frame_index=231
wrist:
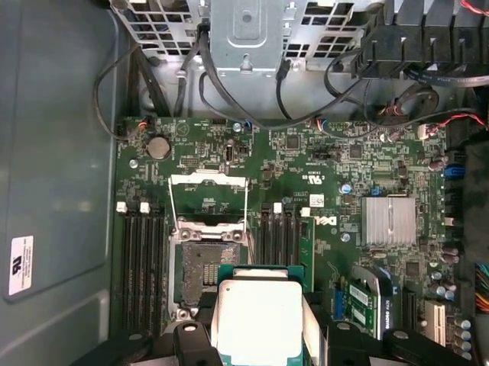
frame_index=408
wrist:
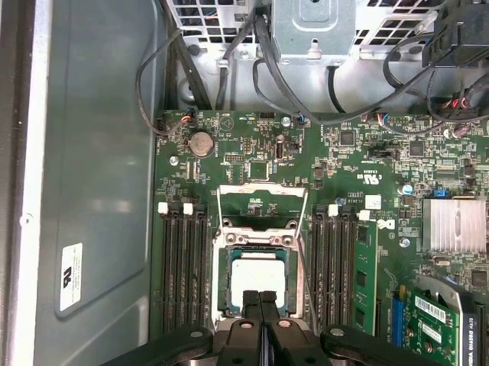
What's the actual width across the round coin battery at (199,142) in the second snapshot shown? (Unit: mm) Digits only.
20
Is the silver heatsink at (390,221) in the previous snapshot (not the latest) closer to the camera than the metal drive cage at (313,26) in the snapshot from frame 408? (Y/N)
N
